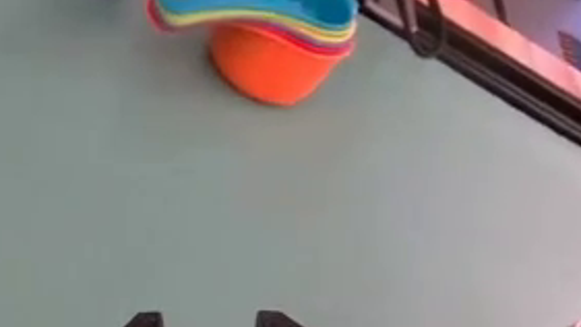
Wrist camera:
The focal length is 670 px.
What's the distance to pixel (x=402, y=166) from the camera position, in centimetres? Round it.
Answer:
Approximately 50 cm
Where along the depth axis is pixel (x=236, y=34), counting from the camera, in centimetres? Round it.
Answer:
Approximately 42 cm
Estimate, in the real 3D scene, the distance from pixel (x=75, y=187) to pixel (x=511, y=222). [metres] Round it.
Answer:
Approximately 0.34 m
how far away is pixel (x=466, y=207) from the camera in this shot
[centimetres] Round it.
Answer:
Approximately 51 cm
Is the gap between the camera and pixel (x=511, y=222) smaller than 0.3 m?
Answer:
Nope
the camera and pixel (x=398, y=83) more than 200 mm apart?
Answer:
Yep
